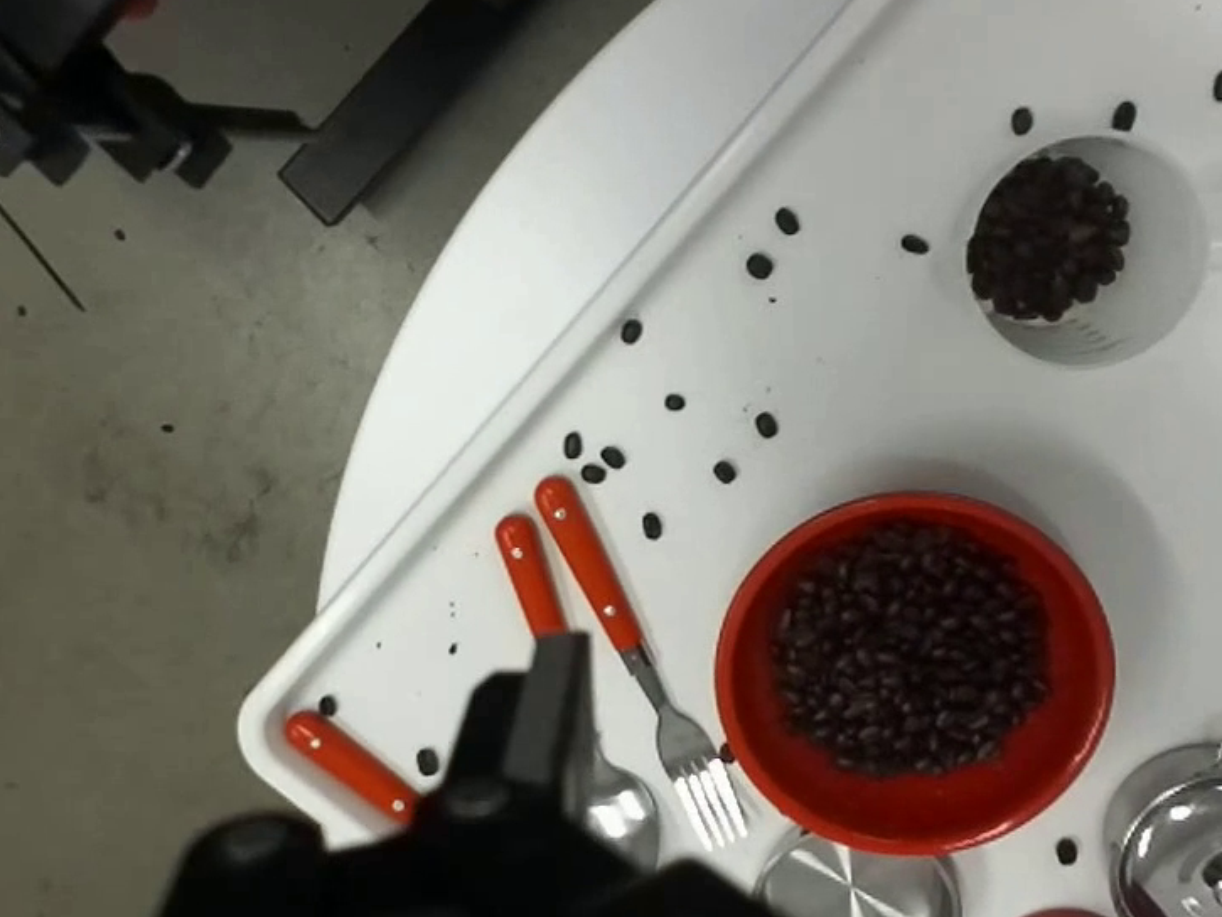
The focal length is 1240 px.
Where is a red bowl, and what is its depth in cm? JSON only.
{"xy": [941, 813], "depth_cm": 54.4}
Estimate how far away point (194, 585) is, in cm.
147.1
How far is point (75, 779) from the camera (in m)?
1.562
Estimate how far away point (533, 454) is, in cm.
55.5
